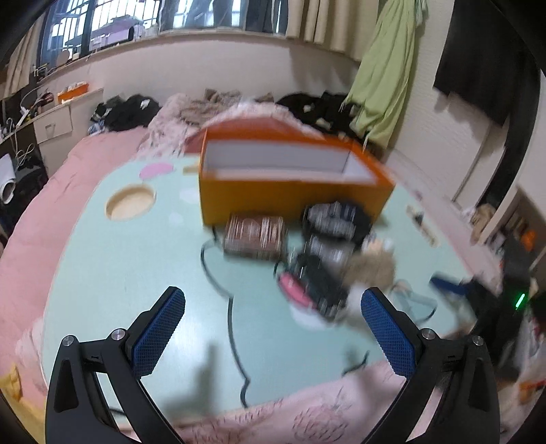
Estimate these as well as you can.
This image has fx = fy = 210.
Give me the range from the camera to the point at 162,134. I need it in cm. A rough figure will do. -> About 77 cm.
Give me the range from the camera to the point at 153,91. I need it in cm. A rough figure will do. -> About 99 cm.
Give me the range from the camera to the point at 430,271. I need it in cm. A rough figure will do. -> About 23 cm.
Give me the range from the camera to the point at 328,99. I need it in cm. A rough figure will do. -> About 117 cm.
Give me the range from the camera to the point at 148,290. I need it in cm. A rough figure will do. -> About 16 cm.
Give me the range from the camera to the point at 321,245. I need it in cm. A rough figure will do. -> About 19 cm.
